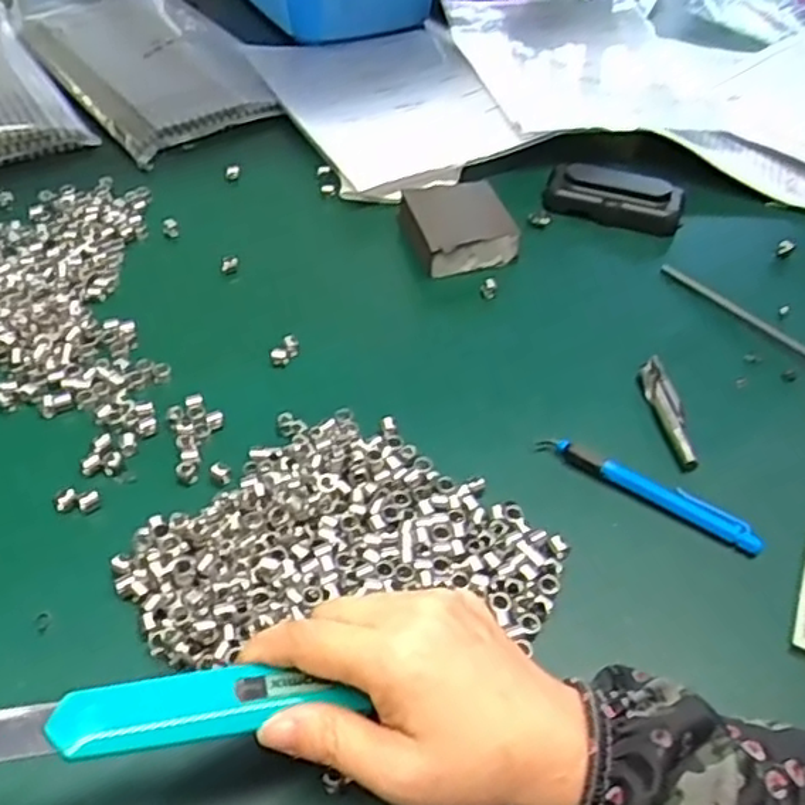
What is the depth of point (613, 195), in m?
0.61
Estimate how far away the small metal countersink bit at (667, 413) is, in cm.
47.7
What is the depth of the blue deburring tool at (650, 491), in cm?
43.2
